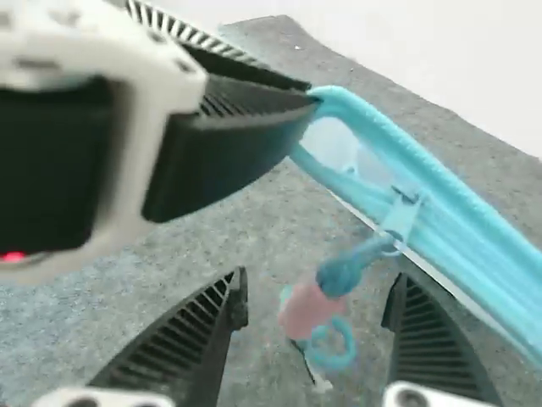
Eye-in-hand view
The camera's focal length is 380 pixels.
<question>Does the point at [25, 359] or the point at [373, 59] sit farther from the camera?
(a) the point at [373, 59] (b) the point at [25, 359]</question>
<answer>(a) the point at [373, 59]</answer>
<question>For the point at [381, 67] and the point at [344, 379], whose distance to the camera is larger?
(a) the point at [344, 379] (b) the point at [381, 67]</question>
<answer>(b) the point at [381, 67]</answer>
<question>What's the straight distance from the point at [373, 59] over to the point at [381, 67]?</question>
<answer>18 millimetres</answer>
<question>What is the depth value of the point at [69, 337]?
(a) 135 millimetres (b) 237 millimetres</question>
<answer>(b) 237 millimetres</answer>
